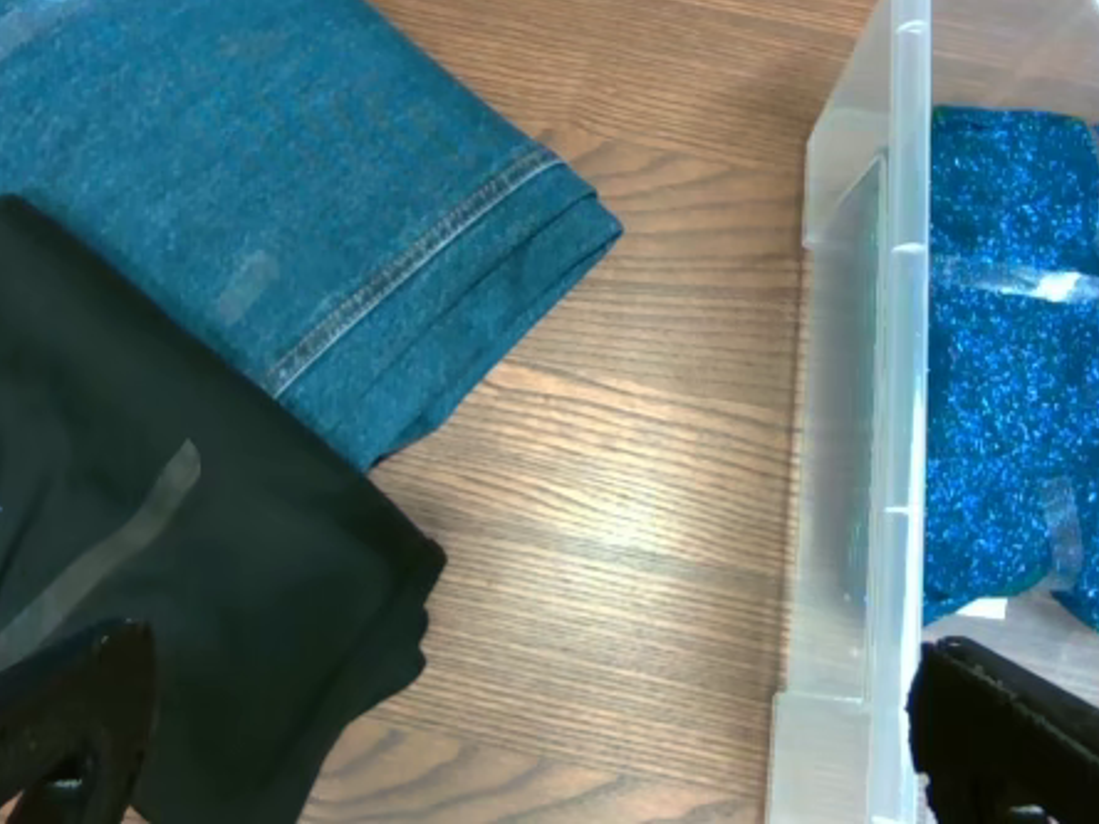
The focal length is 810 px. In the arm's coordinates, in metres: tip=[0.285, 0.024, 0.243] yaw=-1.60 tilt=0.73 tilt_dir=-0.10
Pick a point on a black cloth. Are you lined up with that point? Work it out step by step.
Black cloth: at (38, 404)
Spot straight below the gripper: (497, 620)
Offset right in the image ≈ -0.174 m
Offset up in the image ≈ 0.076 m
Image right, in the arm's axes = (cos(yaw), sin(yaw)) = (cos(-1.60), sin(-1.60)) = (-0.029, -1.000)
Image up, in the arm's axes = (-sin(yaw), cos(yaw)) = (1.000, -0.029)
Move = offset right · image right + offset up · image up = -0.174 · (-0.029, -1.000) + 0.076 · (1.000, -0.029) = (0.081, 0.172) m
New position = tip + move = (0.285, 0.024) + (0.081, 0.172) = (0.366, 0.196) m
Distance to move = √(0.081² + 0.172²) = 0.190 m
Lined up (within 0.02 m)? 0.190 ≥ 0.02, so no
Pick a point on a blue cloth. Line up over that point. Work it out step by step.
Blue cloth: at (154, 80)
Spot straight below the gripper: (497, 620)
Offset right in the image ≈ -0.149 m
Offset up in the image ≈ 0.214 m
Image right, in the arm's axes = (cos(yaw), sin(yaw)) = (cos(-1.60), sin(-1.60)) = (-0.029, -1.000)
Image up, in the arm's axes = (-sin(yaw), cos(yaw)) = (1.000, -0.029)
Move = offset right · image right + offset up · image up = -0.149 · (-0.029, -1.000) + 0.214 · (1.000, -0.029) = (0.218, 0.143) m
New position = tip + move = (0.285, 0.024) + (0.218, 0.143) = (0.503, 0.167) m
Distance to move = √(0.218² + 0.143²) = 0.261 m
Lined up before the move (within 0.02 m)? 0.261 ≥ 0.02, so no
